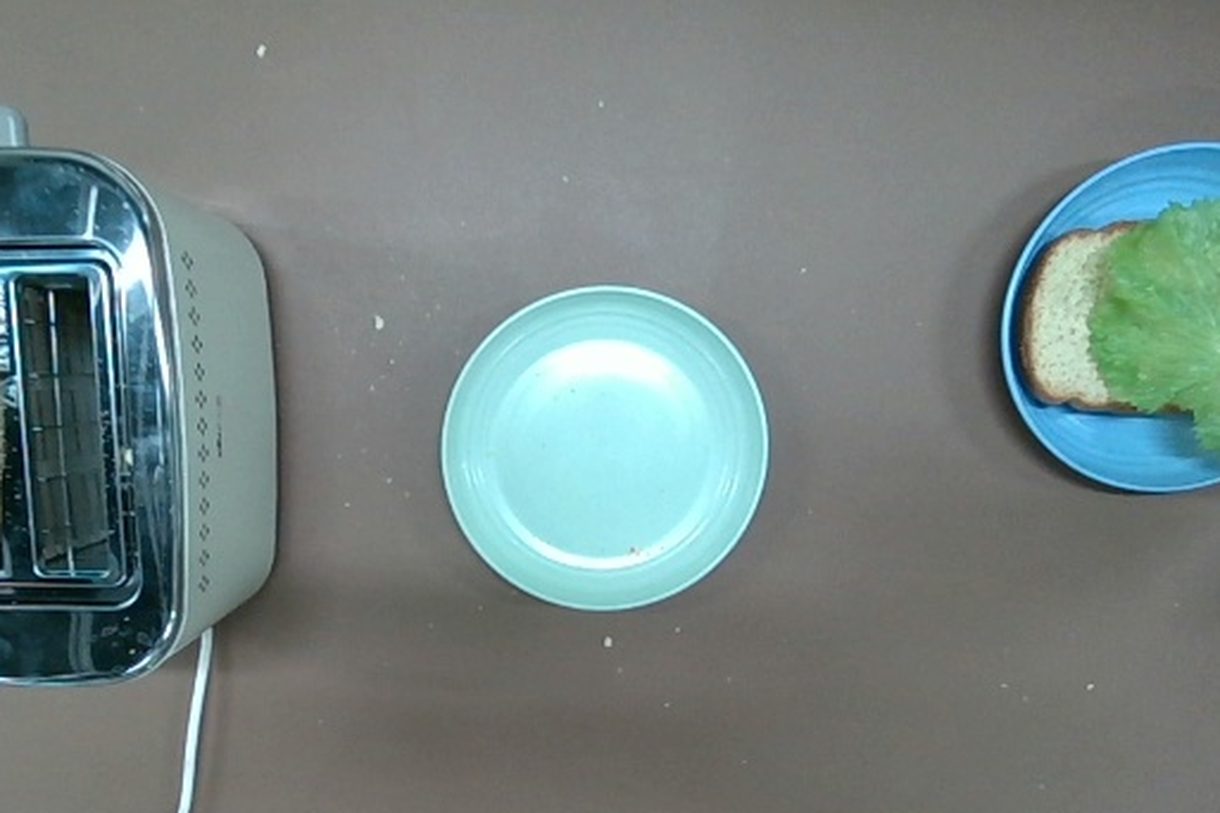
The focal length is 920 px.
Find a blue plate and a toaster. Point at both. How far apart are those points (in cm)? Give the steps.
Blue plate: pixel (1128, 452), depth ≈ 56.1 cm
Toaster: pixel (120, 293), depth ≈ 41.0 cm
Difference in the image plane ≈ 56.3 cm
Depth difference = 56.1 − 41.0 = 15.1 cm
Straight-line distance = √(difference in the image plane² + depth difference²) = √(56.3² + 15.1²) = 58.3 cm
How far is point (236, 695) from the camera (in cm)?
63.0
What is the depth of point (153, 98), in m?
0.571
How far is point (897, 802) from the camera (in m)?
0.616
